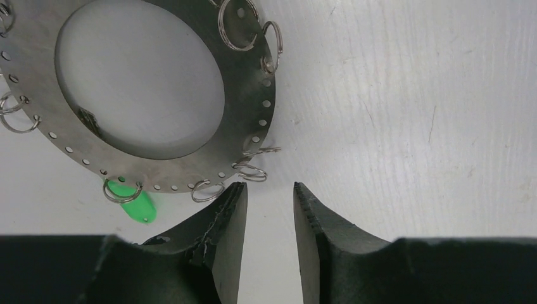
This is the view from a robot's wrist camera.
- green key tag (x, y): 130,206
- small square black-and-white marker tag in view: No
